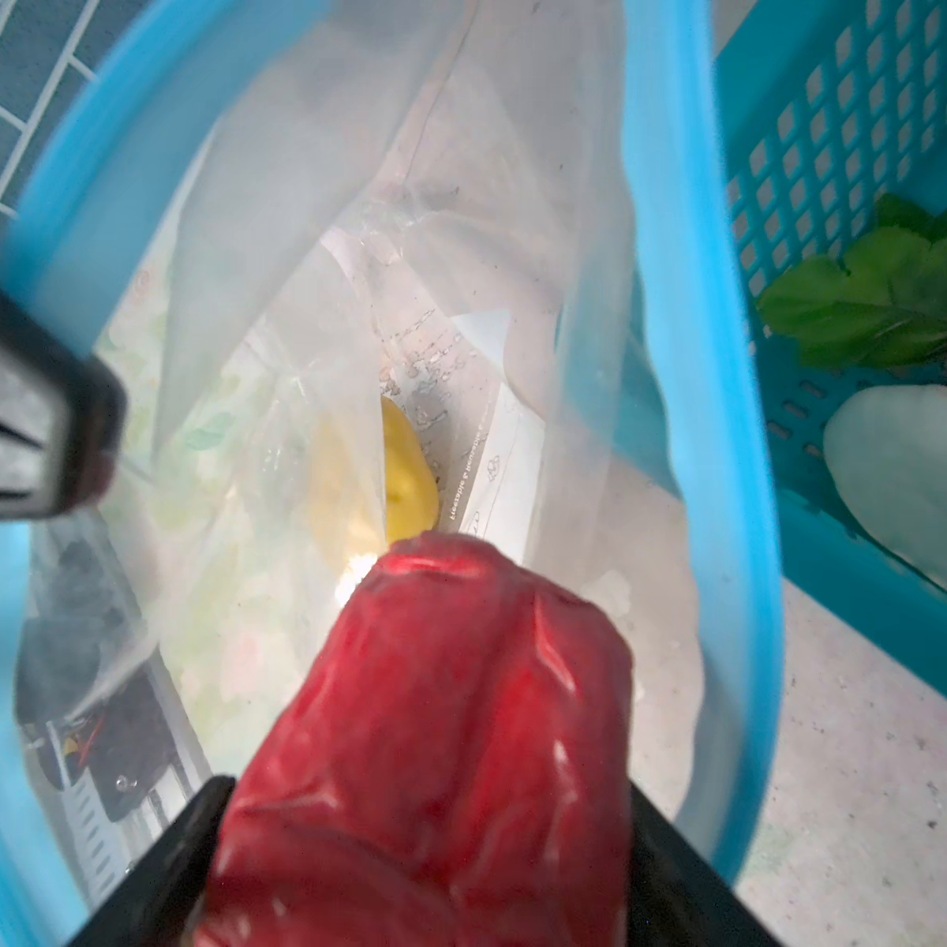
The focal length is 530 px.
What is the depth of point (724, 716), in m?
0.09
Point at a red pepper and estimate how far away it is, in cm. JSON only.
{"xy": [440, 697], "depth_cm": 7.1}
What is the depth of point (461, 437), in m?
0.28
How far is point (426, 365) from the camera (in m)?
0.30
